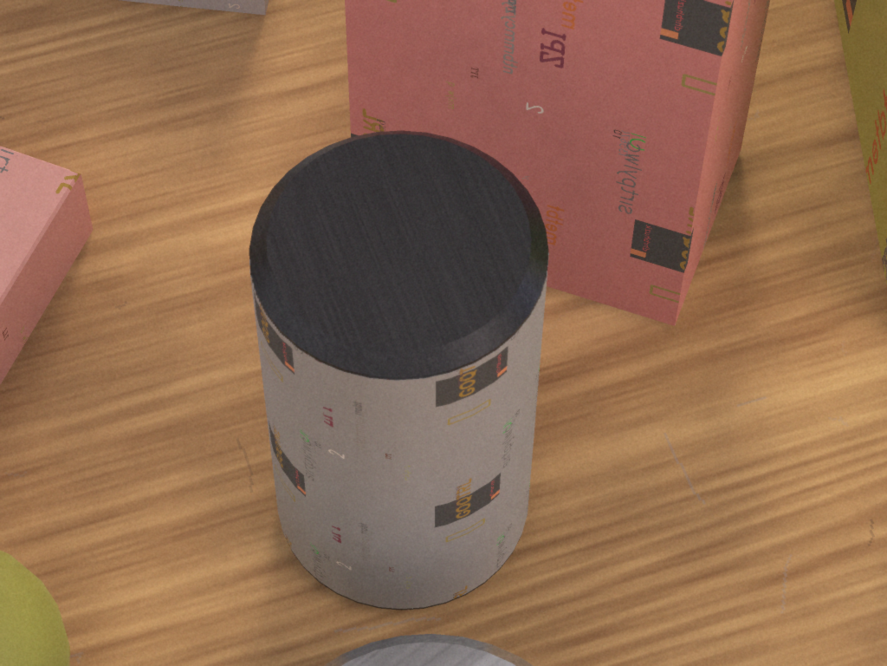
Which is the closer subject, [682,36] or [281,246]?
[281,246]

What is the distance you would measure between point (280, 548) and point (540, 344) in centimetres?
11.2

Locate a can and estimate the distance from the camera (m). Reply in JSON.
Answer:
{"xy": [400, 362], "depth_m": 0.475}

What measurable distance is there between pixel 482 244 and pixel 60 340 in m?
0.175

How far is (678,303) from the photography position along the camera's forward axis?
613 mm

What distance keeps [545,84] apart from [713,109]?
0.141ft

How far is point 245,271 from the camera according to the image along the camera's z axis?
24.89 inches

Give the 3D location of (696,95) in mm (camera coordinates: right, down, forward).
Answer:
(61, -57, 539)

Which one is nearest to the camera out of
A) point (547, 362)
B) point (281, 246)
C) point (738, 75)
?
point (281, 246)

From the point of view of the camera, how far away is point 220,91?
2.188 feet

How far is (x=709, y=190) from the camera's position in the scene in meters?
0.599

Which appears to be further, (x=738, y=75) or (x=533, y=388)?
(x=738, y=75)

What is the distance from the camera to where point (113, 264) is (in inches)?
24.93

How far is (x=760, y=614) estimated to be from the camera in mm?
576

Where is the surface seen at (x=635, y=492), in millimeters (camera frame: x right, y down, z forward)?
(51, 42, 595)

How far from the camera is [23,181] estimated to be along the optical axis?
61.3 cm

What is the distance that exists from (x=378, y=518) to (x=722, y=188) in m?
0.166

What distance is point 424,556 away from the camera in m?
0.547
